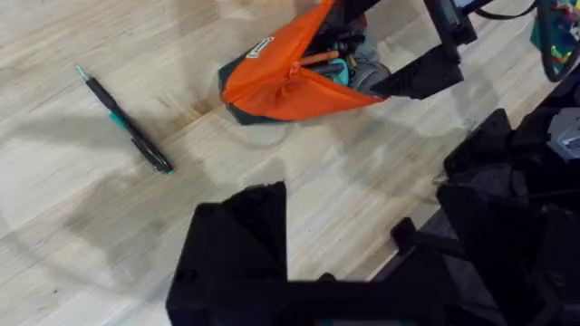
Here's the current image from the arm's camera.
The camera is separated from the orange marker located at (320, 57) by 44.1 centimetres.
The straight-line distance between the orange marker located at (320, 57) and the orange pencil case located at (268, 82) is 12.3 centimetres.
